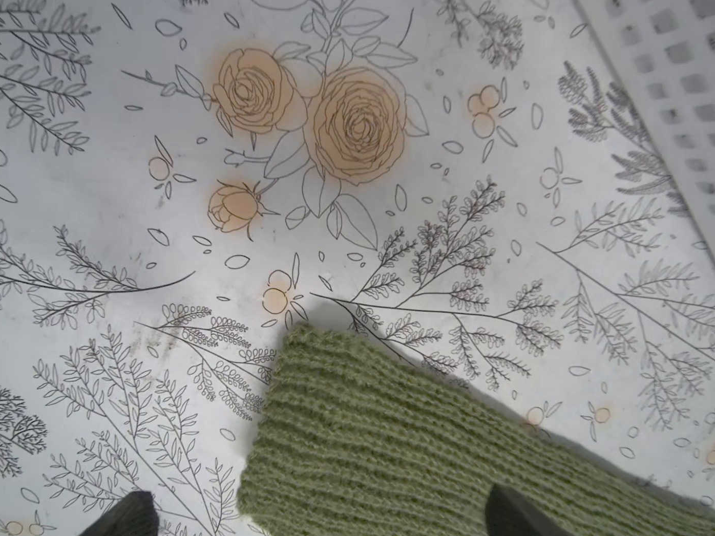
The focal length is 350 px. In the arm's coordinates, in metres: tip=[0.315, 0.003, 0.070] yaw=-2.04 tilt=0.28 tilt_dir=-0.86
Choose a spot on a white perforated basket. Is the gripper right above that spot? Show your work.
White perforated basket: pixel (703, 57)
Going straight down, the gripper lands at: (301, 404)
Gap right in the picture ≈ 0.120 m
Gap up in the picture ≈ 0.117 m
Picture right, in the arm's axes = (cos(yaw), sin(yaw)) = (cos(-2.04), sin(-2.04)) = (-0.452, -0.892)
Picture up, in the arm's axes = (-sin(yaw), cos(yaw)) = (0.892, -0.452)
Move = gap right × picture right + gap up × picture up = 0.120 × (-0.452, -0.892) + 0.117 × (0.892, -0.452) = (0.050, -0.160) m
Target = tip + move = (0.315, 0.003) + (0.050, -0.160) = (0.365, -0.157) m
Distance to move = √(0.050² + (-0.160)²) = 0.168 m
Lined up (within 0.02 m)? 0.168 ≥ 0.02, so no
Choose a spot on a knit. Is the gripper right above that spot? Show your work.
Knit: pixel (379, 457)
Going straight down, the gripper lands at: (301, 404)
Gap right in the picture ≈ 0.035 m
Gap up in the picture ≈ -0.027 m
Picture right, in the arm's axes = (cos(yaw), sin(yaw)) = (cos(-2.04), sin(-2.04)) = (-0.452, -0.892)
Picture up, in the arm's axes = (-sin(yaw), cos(yaw)) = (0.892, -0.452)
Move = gap right × picture right + gap up × picture up = 0.035 × (-0.452, -0.892) + (-0.027) × (0.892, -0.452) = (-0.040, -0.019) m
Target = tip + move = (0.315, 0.003) + (-0.040, -0.019) = (0.275, -0.016) m
Distance to move = √((-0.040)² + (-0.019)²) = 0.044 m
Lined up (within 0.02 m)? 0.044 ≥ 0.02, so no
